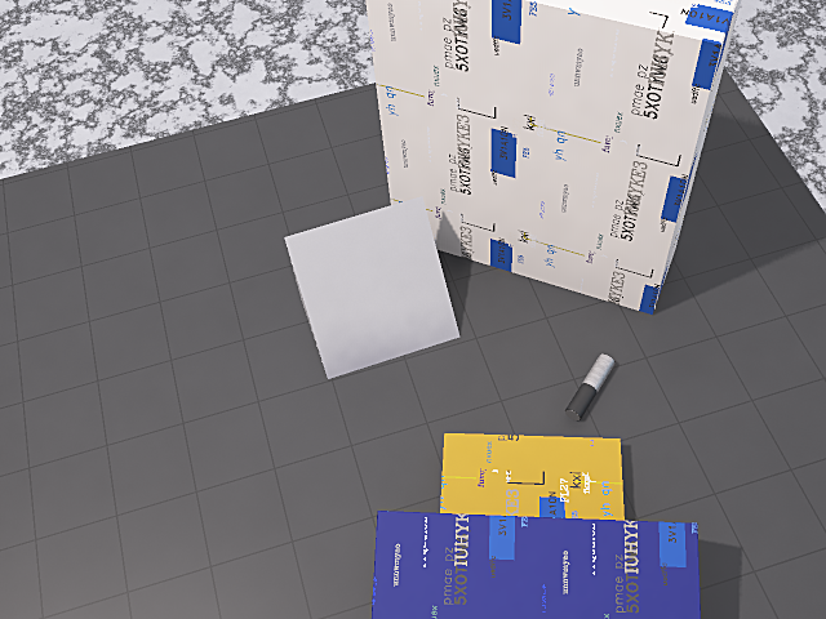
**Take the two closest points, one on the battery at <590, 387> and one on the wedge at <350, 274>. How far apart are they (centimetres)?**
8.1 centimetres

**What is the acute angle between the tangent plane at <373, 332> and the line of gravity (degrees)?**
42°

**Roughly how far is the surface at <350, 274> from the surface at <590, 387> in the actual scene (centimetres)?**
15.8 centimetres

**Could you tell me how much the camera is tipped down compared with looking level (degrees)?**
57°

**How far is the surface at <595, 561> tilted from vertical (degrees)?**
74°

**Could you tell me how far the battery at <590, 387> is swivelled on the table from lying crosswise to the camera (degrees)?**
57°

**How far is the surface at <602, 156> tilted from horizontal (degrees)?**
90°

